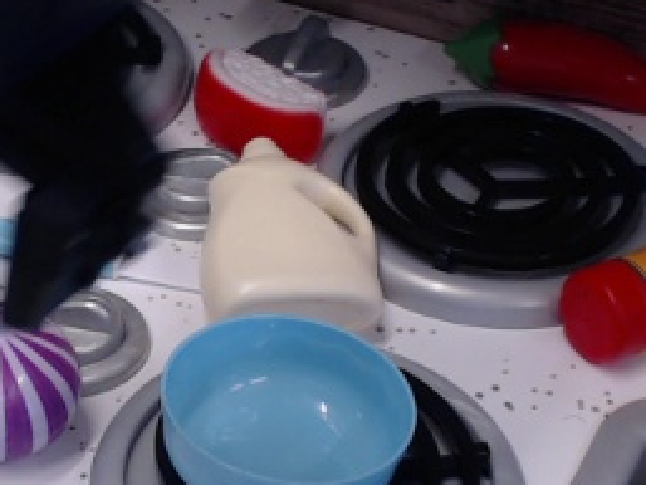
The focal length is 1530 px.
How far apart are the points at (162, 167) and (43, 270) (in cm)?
4.0
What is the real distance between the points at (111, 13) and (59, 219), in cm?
4.8
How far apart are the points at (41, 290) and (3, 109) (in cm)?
4.4
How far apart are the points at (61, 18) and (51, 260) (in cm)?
5.1
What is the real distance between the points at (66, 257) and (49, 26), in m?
0.05
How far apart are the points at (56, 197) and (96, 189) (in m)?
0.009
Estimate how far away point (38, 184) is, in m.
0.33
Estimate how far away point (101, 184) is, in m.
0.32
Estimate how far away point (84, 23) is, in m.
0.32
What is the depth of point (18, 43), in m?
0.31
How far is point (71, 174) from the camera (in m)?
0.32
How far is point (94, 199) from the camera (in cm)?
32.3
